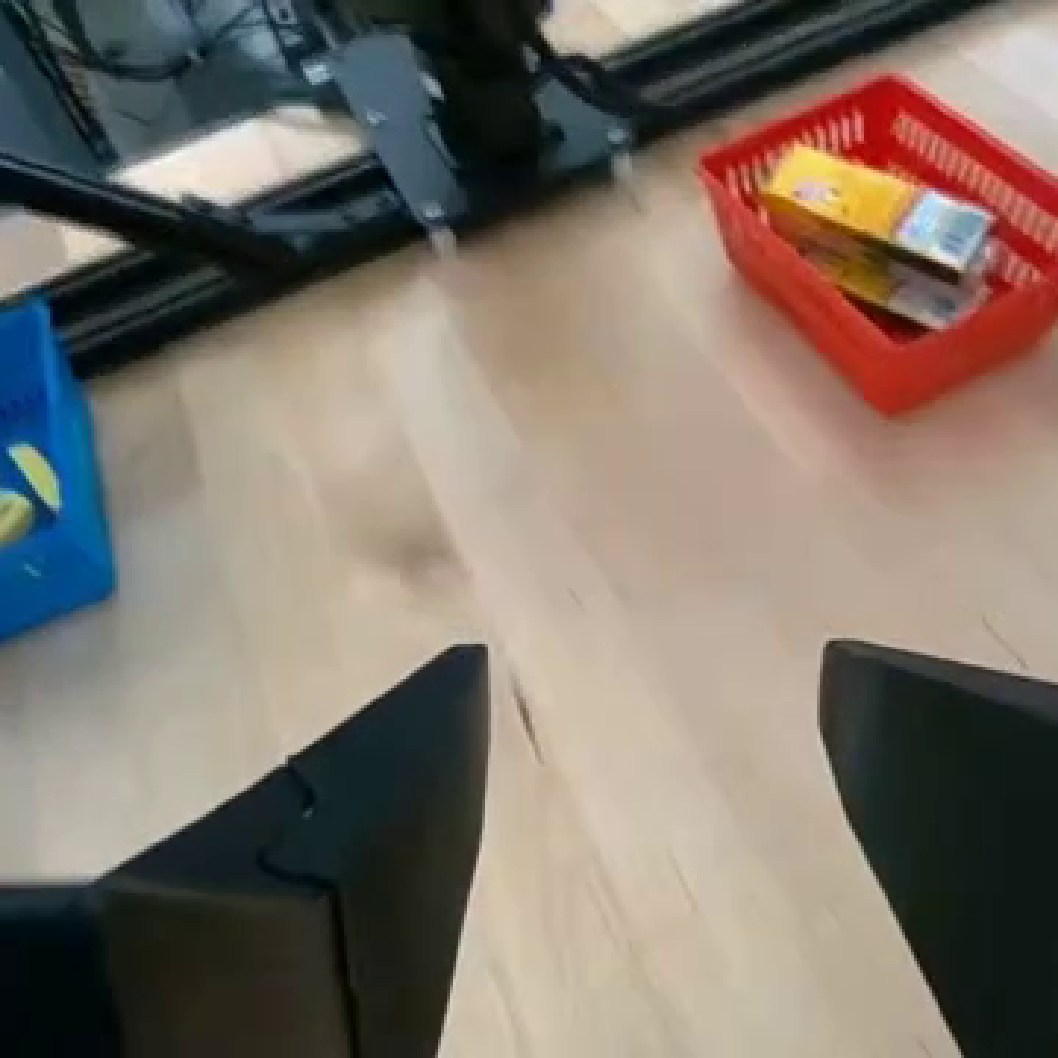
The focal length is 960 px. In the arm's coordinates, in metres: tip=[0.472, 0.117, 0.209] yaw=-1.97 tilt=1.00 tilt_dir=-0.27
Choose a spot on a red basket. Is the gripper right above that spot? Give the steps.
Red basket: at (886, 121)
Where the gripper would land: (754, 1016)
Gap right in the image ≈ 0.105 m
Gap up in the image ≈ 0.377 m
Image right, in the arm's axes = (cos(yaw), sin(yaw)) = (cos(-1.97), sin(-1.97)) = (-0.389, -0.921)
Image up, in the arm's axes = (-sin(yaw), cos(yaw)) = (0.921, -0.389)
Move = gap right × image right + gap up × image up = 0.105 × (-0.389, -0.921) + 0.377 × (0.921, -0.389) = (0.306, -0.243) m
Goal = tip + move = (0.472, 0.117) + (0.306, -0.243) = (0.778, -0.126) m
Length of the move = √(0.306² + (-0.243)²) = 0.391 m
Lined up (within 0.02 m)? 0.391 ≥ 0.02, so no
